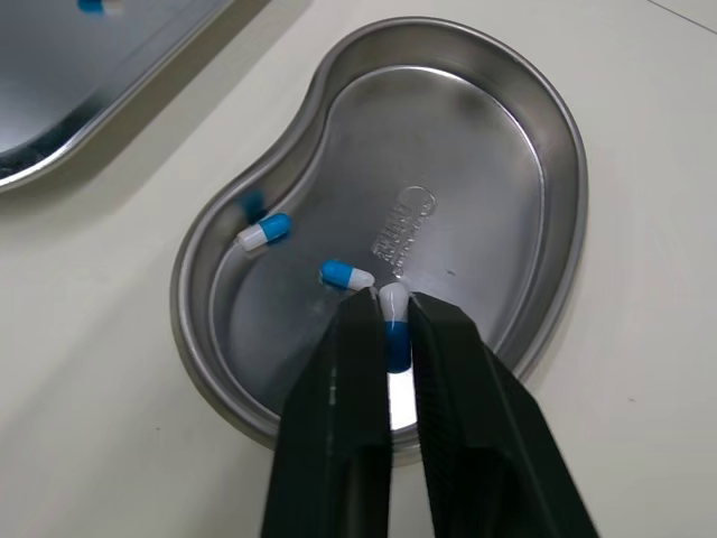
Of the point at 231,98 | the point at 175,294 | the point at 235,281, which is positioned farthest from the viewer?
the point at 231,98

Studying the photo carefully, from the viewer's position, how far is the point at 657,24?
0.240 m

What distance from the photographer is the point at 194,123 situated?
171mm

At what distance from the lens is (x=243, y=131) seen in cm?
17.4

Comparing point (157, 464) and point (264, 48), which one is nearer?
point (157, 464)

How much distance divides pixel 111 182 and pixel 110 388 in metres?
0.074

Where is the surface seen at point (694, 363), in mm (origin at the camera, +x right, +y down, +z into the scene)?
(130, 35, 164)

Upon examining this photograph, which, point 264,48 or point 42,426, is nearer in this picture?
point 42,426

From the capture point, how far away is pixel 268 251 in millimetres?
156

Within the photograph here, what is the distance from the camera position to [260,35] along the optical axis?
191 mm

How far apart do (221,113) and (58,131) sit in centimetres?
5.7

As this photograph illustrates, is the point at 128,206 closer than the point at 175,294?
No

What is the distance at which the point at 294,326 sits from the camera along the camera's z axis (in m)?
0.148

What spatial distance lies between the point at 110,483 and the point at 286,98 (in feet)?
0.501

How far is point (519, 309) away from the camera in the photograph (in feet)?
0.492

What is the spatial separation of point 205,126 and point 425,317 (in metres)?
0.133

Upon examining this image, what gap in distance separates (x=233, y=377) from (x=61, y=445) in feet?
0.177

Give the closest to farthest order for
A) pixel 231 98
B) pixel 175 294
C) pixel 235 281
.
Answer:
pixel 175 294 → pixel 235 281 → pixel 231 98

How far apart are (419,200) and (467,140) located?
0.126 feet

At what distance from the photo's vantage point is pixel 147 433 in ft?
0.435

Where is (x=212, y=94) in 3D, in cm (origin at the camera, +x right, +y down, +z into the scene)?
(-5.9, -7.3, 17.7)

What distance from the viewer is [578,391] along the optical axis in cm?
15.5

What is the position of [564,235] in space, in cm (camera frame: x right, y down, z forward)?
(7.6, -1.4, 15.7)
